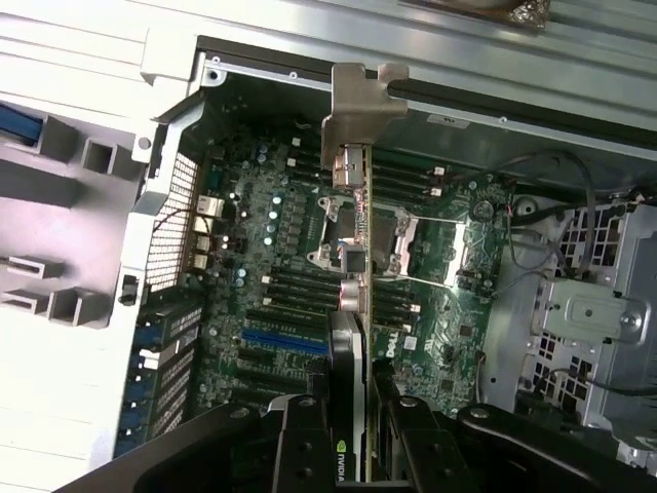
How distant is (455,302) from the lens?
408 millimetres

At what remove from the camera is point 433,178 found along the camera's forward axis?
1.277ft

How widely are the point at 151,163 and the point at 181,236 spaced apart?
9.4cm

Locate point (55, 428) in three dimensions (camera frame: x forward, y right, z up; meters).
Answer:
(0.422, -0.287, -0.187)

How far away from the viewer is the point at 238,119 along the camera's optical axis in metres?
0.374

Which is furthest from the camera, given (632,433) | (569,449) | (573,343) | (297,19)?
(297,19)

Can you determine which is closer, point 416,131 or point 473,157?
point 416,131

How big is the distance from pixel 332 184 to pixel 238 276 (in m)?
0.131

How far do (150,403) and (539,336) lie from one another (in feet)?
1.234

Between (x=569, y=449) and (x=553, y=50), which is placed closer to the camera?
(x=569, y=449)

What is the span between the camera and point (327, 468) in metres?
0.076

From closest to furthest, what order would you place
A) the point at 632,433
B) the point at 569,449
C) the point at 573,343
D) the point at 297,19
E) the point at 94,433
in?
the point at 569,449, the point at 94,433, the point at 632,433, the point at 573,343, the point at 297,19

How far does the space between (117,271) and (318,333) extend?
218 millimetres

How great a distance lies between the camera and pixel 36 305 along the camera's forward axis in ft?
1.285

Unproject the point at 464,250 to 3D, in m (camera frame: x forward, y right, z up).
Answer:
(0.353, 0.120, 0.001)

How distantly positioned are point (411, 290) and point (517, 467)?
0.320 metres

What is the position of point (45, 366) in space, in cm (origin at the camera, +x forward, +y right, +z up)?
(42.1, -29.7, -12.1)

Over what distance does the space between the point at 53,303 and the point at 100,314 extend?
0.150 feet

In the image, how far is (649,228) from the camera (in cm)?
33.7

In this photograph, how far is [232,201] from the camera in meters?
0.401

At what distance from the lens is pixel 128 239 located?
25.4 centimetres

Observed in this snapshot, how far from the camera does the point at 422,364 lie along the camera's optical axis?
409 millimetres

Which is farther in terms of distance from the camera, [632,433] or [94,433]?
[632,433]
